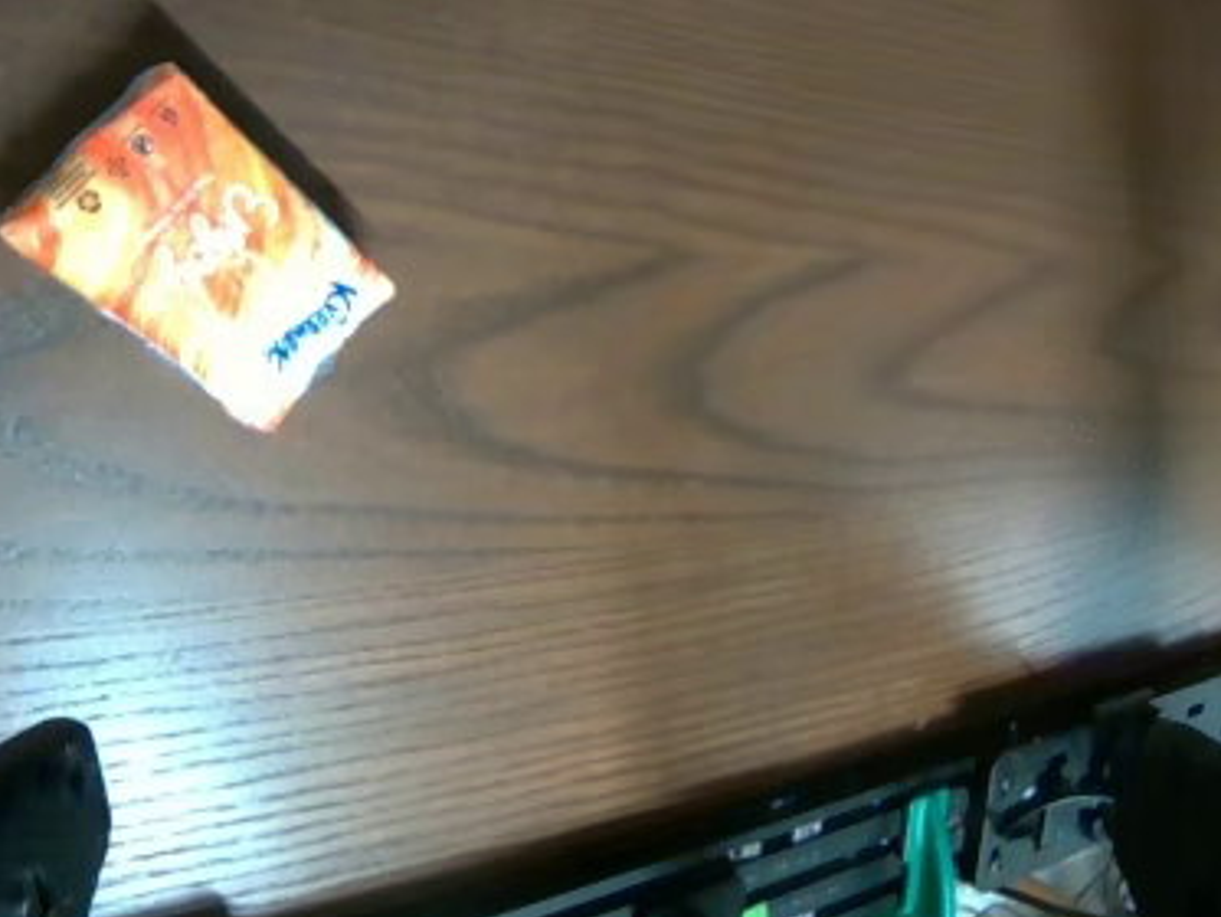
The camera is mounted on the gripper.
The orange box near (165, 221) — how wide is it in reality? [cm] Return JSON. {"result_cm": 4.7}
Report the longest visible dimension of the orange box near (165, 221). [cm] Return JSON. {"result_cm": 7.2}
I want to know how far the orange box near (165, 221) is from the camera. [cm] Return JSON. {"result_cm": 23.3}
